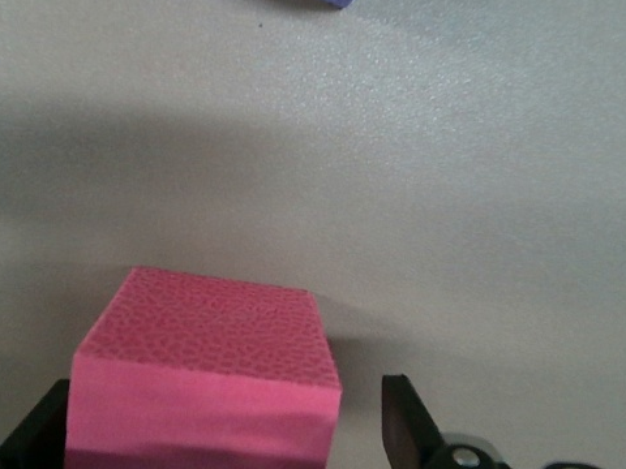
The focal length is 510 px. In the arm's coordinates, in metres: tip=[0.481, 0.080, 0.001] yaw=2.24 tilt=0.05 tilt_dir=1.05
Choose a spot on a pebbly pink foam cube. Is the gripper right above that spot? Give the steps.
Pebbly pink foam cube: pixel (205, 400)
Spot straight below the gripper: (234, 383)
Error right in the image ≈ -0.004 m
Error up in the image ≈ 0.025 m, after correcting for the viewing angle (in raw pixels, the point is below the landing spot)
Image right, in the arm's axes = (cos(yaw), sin(yaw)) = (cos(2.24), sin(2.24)) = (-0.620, 0.784)
Image up, in the arm's axes = (-sin(yaw), cos(yaw)) = (-0.784, -0.620)
Move = error right × image right + error up × image up = -0.004 × (-0.620, 0.784) + 0.025 × (-0.784, -0.620) = (-0.017, -0.019) m
Target = tip + move = (0.481, 0.080) + (-0.017, -0.019) = (0.464, 0.061) m
Length of the move = √((-0.017)² + (-0.019)²) = 0.025 m
Lined up (within 0.02 m)? 0.025 ≥ 0.02, so no
